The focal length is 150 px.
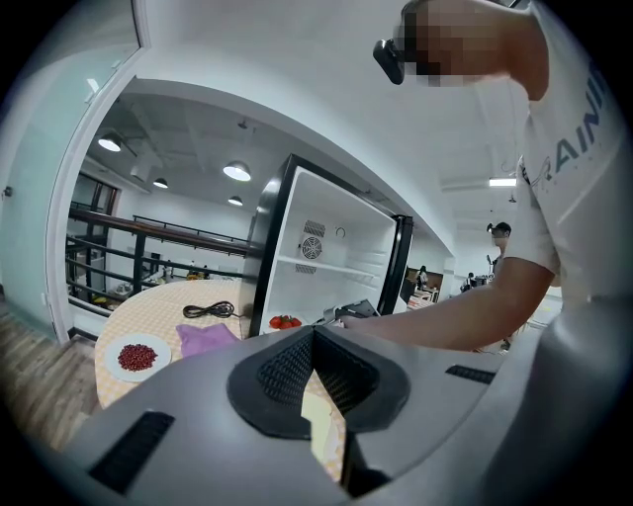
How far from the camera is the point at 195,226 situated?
181.54 inches

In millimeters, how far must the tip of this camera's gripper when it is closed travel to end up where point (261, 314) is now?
221

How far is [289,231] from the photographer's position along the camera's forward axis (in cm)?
51.0

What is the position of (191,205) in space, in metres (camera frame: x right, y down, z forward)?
(-4.388, -1.790, 4.366)

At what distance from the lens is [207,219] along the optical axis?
4774mm

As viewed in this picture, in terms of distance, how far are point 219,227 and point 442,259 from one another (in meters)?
8.453

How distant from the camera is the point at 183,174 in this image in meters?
3.540

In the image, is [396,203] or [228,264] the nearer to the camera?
[396,203]

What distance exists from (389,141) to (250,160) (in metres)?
3.108

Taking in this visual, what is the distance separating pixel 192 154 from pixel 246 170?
2431mm

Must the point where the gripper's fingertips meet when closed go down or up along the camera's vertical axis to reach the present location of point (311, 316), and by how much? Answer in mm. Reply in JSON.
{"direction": "down", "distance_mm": 184}

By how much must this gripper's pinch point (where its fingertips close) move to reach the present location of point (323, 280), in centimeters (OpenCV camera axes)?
(3.6, 5.4, 50.6)

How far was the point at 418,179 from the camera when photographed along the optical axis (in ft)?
7.247

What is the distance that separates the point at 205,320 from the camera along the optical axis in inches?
15.61

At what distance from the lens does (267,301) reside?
0.291 meters

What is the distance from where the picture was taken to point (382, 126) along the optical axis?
5.306 ft

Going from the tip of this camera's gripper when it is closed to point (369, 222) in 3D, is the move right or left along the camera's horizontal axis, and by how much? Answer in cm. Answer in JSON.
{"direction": "right", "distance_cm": 19.4}

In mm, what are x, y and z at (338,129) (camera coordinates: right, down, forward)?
(261, -1283, 1262)

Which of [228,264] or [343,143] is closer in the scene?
[343,143]

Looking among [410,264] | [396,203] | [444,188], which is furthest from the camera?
[410,264]

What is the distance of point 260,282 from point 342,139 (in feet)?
5.386

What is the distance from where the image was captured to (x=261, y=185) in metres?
4.256

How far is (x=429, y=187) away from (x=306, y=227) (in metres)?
3.382

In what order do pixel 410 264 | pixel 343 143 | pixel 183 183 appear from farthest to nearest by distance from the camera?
pixel 410 264, pixel 183 183, pixel 343 143

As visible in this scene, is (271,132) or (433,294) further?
(433,294)

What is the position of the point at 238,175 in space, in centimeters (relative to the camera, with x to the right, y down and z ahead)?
(-132.9, -141.9, 233.0)

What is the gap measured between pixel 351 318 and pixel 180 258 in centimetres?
605.4
